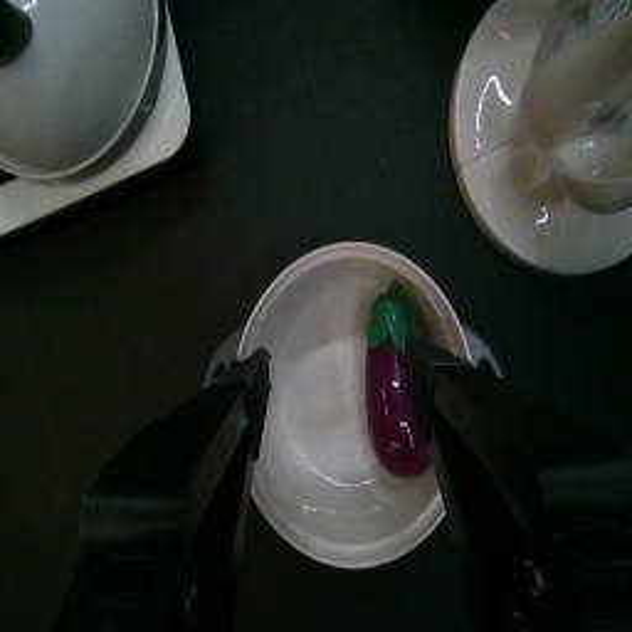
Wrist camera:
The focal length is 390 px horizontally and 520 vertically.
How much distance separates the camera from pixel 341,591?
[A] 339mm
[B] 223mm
B
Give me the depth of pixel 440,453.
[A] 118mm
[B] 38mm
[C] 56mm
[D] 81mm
A
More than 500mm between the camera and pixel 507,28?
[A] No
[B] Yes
A
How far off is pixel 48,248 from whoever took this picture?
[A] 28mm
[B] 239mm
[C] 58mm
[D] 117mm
B
